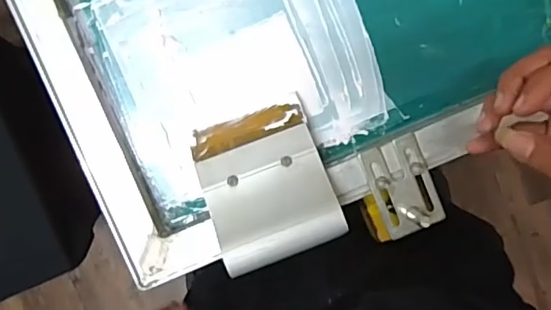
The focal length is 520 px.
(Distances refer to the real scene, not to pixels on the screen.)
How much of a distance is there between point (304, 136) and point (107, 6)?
20.1 centimetres

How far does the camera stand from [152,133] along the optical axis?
455 millimetres

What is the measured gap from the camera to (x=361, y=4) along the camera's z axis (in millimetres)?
453

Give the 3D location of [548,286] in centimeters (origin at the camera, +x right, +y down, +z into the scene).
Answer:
(71.5, 34.5, 136.8)

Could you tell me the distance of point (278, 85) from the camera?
0.456m

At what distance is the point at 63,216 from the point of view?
1.544 feet

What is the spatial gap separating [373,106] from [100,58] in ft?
0.785

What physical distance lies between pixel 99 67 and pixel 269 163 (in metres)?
0.167

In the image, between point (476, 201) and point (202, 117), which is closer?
point (202, 117)

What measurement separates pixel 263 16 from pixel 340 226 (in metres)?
0.191

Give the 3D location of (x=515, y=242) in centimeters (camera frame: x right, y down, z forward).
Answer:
(63.0, 22.9, 137.3)

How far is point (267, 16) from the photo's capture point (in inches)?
17.77

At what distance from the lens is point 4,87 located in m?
0.453

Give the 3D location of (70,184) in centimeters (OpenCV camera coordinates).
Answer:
(-19.0, 2.7, 48.4)

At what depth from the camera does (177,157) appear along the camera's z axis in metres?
0.458

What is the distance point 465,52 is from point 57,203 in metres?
0.386

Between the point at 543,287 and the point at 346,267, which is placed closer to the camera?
the point at 346,267

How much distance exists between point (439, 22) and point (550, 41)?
0.101 m

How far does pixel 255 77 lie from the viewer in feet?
1.500

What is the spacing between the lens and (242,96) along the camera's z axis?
45.7cm

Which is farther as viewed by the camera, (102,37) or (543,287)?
(543,287)
